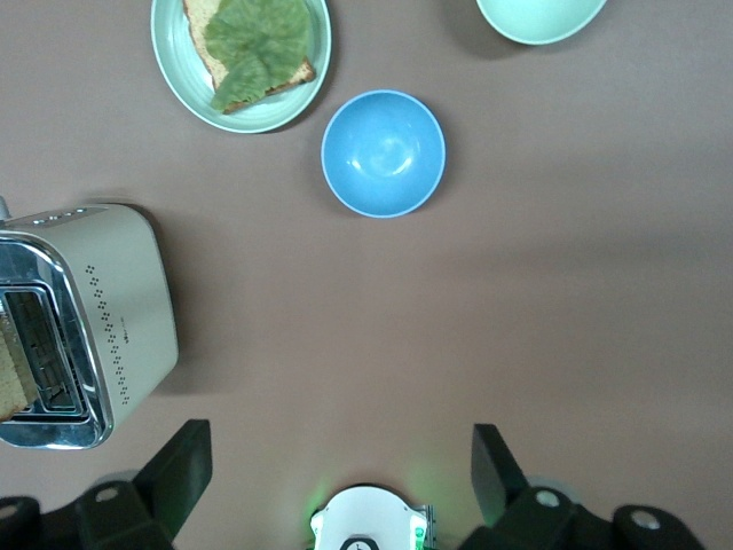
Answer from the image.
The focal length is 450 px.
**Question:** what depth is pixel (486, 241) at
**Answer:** 55.7 centimeters

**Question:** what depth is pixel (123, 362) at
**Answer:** 49.8 centimeters

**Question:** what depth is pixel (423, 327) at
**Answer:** 60.3 centimeters

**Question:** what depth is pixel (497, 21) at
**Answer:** 44.1 centimeters

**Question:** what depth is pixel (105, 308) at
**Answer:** 47.1 centimeters

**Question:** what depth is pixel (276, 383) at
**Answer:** 65.2 centimeters

